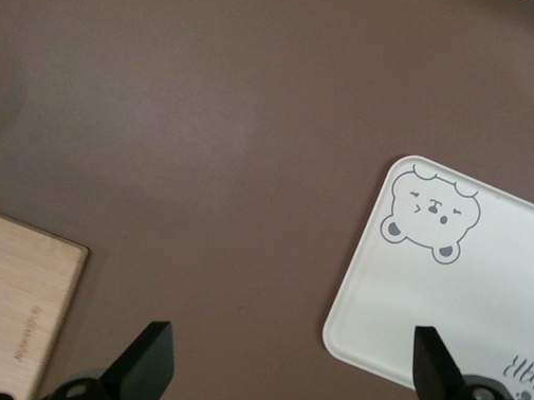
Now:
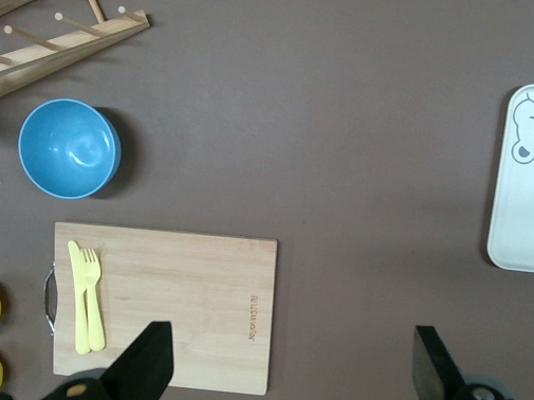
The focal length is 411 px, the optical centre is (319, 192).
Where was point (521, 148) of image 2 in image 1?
[392, 224]
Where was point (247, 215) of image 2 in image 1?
[63, 210]
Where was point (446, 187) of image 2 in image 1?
[297, 245]
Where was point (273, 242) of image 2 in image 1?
[79, 250]
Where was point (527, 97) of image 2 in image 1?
[412, 169]
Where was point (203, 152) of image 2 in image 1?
[35, 125]
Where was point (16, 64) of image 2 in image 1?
out of view
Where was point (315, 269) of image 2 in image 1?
[122, 295]
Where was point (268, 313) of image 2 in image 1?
[47, 333]
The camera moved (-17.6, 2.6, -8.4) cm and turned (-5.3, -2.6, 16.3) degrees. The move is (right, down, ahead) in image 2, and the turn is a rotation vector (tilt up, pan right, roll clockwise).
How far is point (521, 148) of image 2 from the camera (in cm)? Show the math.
Same point in image 1: (392, 224)
Lens distortion: small
With the camera's turn undone = (392, 224) rotated by (5.3, 2.6, -16.3) degrees = (412, 162)
Disparity in x = 412 - 521 = -109 px
Pixels from centre = 412 - 319 = 93 px
Depth = (focal length * move right - pixels from centre * move ahead) / disparity = (411 * (-17.6) - 93 * (-8.4)) / (-109) = (-7233.6 - (-781.2)) / (-109) = -6452.4 / (-109) = 59.2 cm
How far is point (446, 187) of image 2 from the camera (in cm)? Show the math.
Same point in image 1: (297, 245)
Lens distortion: small
With the camera's turn undone = (297, 245) rotated by (5.3, 2.6, -16.3) degrees = (326, 209)
Disparity in x = 326 - 446 = -120 px
Pixels from centre = 326 - 319 = 7 px
Depth = (focal length * move right - pixels from centre * move ahead) / disparity = (411 * (-17.6) - 7 * (-8.4)) / (-120) = (-7233.6 - (-58.8)) / (-120) = -7174.8 / (-120) = 59.8 cm
